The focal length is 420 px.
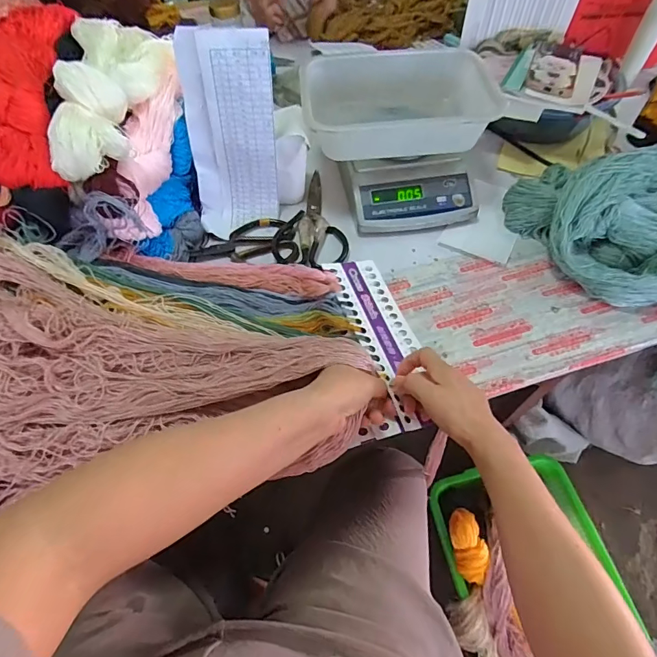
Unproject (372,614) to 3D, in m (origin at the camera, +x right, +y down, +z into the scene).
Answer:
(0.051, 0.326, 0.483)

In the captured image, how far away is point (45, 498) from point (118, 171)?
16.14 inches

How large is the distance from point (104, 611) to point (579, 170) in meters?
0.811

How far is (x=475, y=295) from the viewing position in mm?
580

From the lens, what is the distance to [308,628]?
0.463m

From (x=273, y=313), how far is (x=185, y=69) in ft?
1.077

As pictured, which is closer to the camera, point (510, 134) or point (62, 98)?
point (62, 98)

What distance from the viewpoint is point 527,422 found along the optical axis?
0.977 meters

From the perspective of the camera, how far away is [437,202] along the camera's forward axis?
2.105 ft

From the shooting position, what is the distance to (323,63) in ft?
2.175

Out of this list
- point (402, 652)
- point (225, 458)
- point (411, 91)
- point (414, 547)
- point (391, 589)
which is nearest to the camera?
point (225, 458)

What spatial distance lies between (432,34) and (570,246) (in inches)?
26.07

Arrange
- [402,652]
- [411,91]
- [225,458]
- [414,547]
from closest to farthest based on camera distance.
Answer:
[225,458]
[402,652]
[414,547]
[411,91]

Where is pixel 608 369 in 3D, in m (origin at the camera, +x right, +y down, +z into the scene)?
(0.584, 0.086, 0.883)

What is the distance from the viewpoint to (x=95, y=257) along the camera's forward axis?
556mm

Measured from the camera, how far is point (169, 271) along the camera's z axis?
57.0cm

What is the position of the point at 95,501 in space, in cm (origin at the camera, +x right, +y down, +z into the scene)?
(-15.3, 11.4, 27.9)

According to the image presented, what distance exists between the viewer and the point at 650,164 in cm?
59.5

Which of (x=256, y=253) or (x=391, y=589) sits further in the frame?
(x=256, y=253)

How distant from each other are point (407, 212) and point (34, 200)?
501mm

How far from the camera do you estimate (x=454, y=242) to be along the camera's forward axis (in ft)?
2.080

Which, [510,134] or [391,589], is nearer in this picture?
[391,589]

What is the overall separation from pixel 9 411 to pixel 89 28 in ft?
1.717
